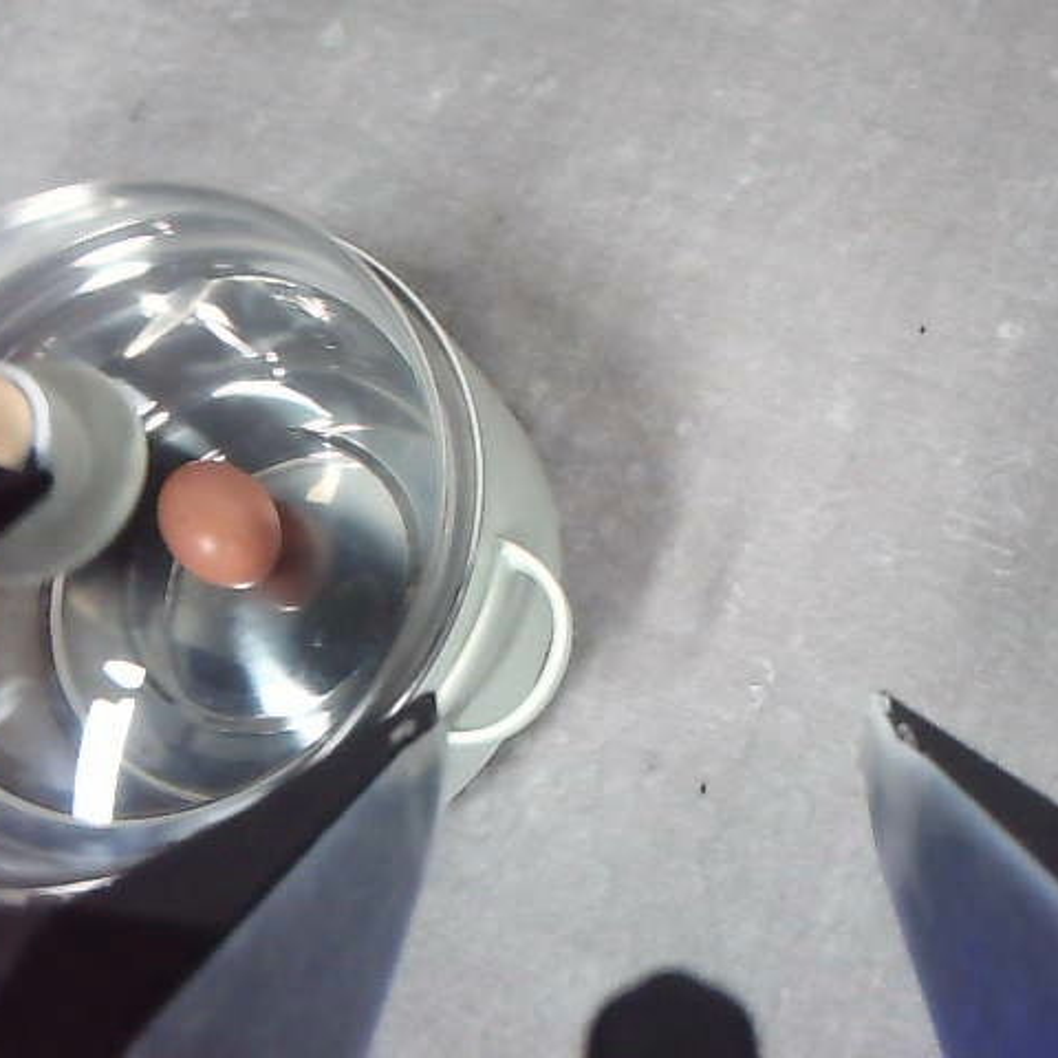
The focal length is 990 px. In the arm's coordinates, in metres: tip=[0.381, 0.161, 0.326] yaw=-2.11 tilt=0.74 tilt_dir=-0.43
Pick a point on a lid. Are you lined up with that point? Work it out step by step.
Lid: at (265, 331)
Where the gripper would land if lowered straight down: (715, 848)
Gap right in the image ≈ -0.168 m
Gap up in the image ≈ 0.181 m
Image right, in the arm's axes = (cos(yaw), sin(yaw)) = (cos(-2.11), sin(-2.11)) = (-0.513, -0.858)
Image up, in the arm's axes = (-sin(yaw), cos(yaw)) = (0.858, -0.513)
Move = gap right × image right + gap up × image up = -0.168 × (-0.513, -0.858) + 0.181 × (0.858, -0.513) = (0.241, 0.051) m
Target = tip + move = (0.381, 0.161) + (0.241, 0.051) = (0.622, 0.212) m
Distance to move = √(0.241² + 0.051²) = 0.246 m
Lined up (within 0.02 m)? 0.246 ≥ 0.02, so no
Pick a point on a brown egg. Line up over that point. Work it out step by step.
Brown egg: at (219, 523)
Where the gripper would land if lowered straight down: (715, 848)
Gap right in the image ≈ -0.187 m
Gap up in the image ≈ 0.113 m
Image right, in the arm's axes = (cos(yaw), sin(yaw)) = (cos(-2.11), sin(-2.11)) = (-0.513, -0.858)
Image up, in the arm's axes = (-sin(yaw), cos(yaw)) = (0.858, -0.513)
Move = gap right × image right + gap up × image up = -0.187 × (-0.513, -0.858) + 0.113 × (0.858, -0.513) = (0.193, 0.102) m
Target = tip + move = (0.381, 0.161) + (0.193, 0.102) = (0.574, 0.263) m
Distance to move = √(0.193² + 0.102²) = 0.218 m
Lined up before the move (within 0.02 m)? 0.218 ≥ 0.02, so no
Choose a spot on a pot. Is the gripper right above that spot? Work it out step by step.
Pot: at (512, 638)
Where the gripper would land if lowered straight down: (715, 848)
Gap right in the image ≈ -0.067 m
Gap up in the image ≈ 0.063 m
Image right, in the arm's axes = (cos(yaw), sin(yaw)) = (cos(-2.11), sin(-2.11)) = (-0.513, -0.858)
Image up, in the arm's axes = (-sin(yaw), cos(yaw)) = (0.858, -0.513)
Move = gap right × image right + gap up × image up = -0.067 × (-0.513, -0.858) + 0.063 × (0.858, -0.513) = (0.088, 0.025) m
Target = tip + move = (0.381, 0.161) + (0.088, 0.025) = (0.469, 0.186) m
Distance to move = √(0.088² + 0.025²) = 0.091 m
Lined up (within 0.02 m)? 0.091 ≥ 0.02, so no
